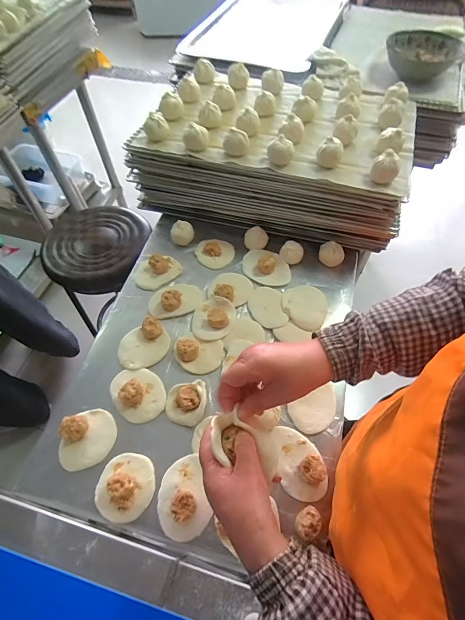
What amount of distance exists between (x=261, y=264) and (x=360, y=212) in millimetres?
229

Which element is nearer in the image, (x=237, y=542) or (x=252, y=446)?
(x=237, y=542)

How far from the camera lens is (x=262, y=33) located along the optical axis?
142.8 cm

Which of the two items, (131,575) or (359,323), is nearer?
(359,323)

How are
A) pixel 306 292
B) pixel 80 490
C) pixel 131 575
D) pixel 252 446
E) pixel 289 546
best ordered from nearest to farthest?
1. pixel 289 546
2. pixel 252 446
3. pixel 131 575
4. pixel 80 490
5. pixel 306 292

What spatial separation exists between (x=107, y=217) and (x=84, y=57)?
33.30 inches

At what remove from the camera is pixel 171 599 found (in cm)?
40.2

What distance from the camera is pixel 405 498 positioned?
0.690 feet

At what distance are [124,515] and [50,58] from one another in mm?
1582

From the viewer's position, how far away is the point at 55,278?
3.124 ft

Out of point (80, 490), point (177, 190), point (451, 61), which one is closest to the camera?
point (80, 490)

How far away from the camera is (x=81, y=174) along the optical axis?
1.89 m

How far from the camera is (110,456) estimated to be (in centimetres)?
53.1

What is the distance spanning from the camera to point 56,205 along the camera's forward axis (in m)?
1.79

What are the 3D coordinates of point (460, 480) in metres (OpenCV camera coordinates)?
(0.129, 0.097, 0.180)

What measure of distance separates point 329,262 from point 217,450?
532mm

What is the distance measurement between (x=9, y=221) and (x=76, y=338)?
0.98 m

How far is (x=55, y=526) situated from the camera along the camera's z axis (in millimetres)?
452

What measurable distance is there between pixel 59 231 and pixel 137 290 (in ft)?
1.62

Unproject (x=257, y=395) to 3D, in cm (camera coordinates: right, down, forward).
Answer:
(2.7, 9.0, 34.0)

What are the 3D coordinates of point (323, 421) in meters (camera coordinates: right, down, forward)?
(0.152, 0.187, 0.542)

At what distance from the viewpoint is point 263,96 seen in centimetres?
79.3

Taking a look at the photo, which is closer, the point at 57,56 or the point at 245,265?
the point at 245,265
